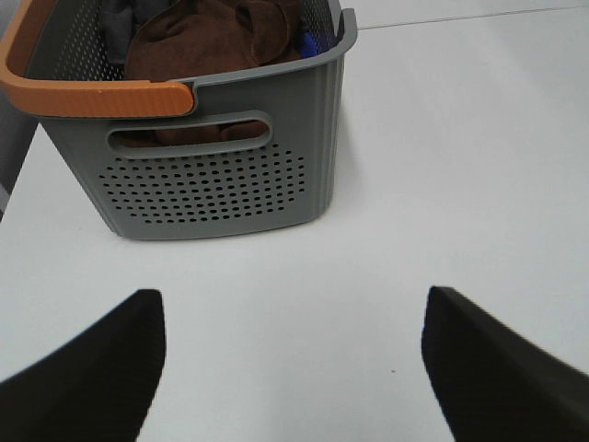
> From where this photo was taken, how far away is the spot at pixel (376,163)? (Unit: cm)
Its depth is about 51.0 cm.
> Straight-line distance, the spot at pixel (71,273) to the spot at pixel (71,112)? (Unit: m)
Somewhere around 0.184 m.
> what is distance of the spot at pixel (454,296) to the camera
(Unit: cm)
Roughly 11.1 cm from the viewpoint.
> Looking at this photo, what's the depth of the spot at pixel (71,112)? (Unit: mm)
It's roughly 309 mm from the lens.
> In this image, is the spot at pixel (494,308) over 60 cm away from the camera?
no
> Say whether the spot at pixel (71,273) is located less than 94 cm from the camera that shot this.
yes
